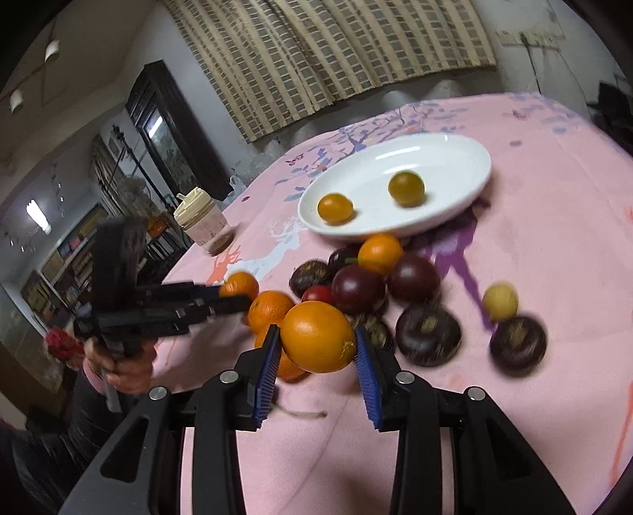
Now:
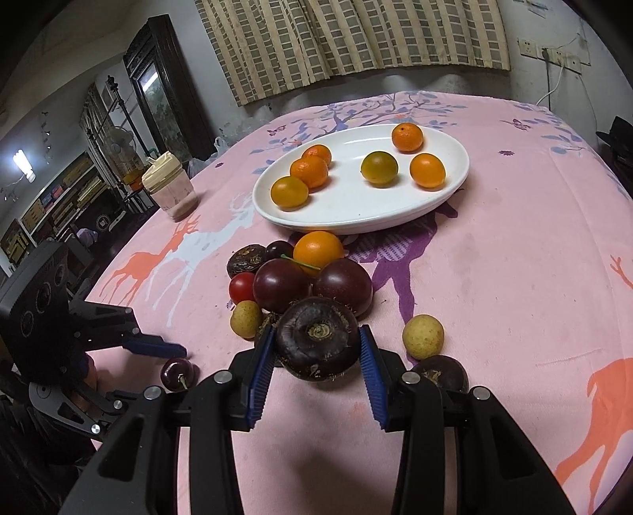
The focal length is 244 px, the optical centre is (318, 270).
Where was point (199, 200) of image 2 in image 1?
[234, 232]
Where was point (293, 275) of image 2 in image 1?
[370, 277]
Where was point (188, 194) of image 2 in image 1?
[223, 227]
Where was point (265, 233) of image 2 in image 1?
[317, 249]
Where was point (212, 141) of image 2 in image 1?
[227, 181]
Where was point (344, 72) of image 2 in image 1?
[345, 96]
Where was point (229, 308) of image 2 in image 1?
hidden
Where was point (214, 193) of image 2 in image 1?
[249, 224]
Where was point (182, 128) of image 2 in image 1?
[195, 172]
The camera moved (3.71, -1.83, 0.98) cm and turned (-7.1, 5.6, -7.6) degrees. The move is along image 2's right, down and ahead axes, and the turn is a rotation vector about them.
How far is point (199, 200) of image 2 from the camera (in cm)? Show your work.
Match in image 1: (234, 232)
Lens distortion: too large to triangulate
Depth by eye: about 43.0 cm
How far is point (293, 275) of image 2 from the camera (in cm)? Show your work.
Match in image 1: (370, 277)
Lens distortion: small
Without the rotation = (370, 277) rotated by (7.1, -5.6, 7.6) degrees = (346, 252)
Parallax in x = 346 - 293 = 53 px
Pixels from centre = 346 - 318 = 28 px
Depth = (focal length * move right - pixels from centre * move ahead) / parallax = (244 * 3.71 - 28 * 0.98) / 53 = (905.24 - 27.44) / 53 = 877.8 / 53 = 16.6 cm
